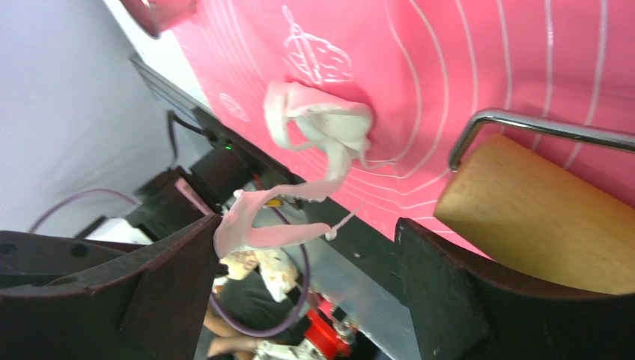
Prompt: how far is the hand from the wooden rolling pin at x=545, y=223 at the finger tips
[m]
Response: Distance is 0.090 meters.

